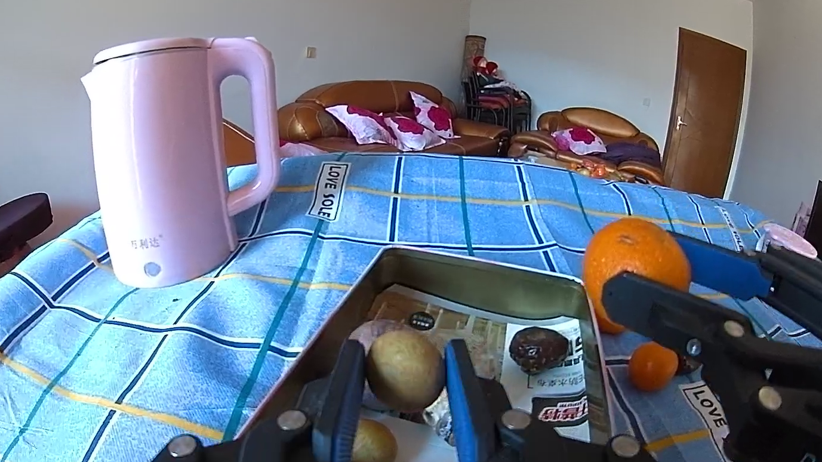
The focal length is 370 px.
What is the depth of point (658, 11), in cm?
260.6
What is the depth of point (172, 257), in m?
0.274
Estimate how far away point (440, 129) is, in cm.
295.0
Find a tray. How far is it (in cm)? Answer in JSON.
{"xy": [492, 280], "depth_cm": 25.9}
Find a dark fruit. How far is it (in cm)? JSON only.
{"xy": [538, 350], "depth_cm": 20.3}
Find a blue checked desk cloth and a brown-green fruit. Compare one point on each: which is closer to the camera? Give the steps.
Blue checked desk cloth: pixel (146, 340), depth ≈ 21.1 cm
Brown-green fruit: pixel (406, 371), depth ≈ 10.8 cm
Depths: 10.8 < 21.1
Answer: brown-green fruit
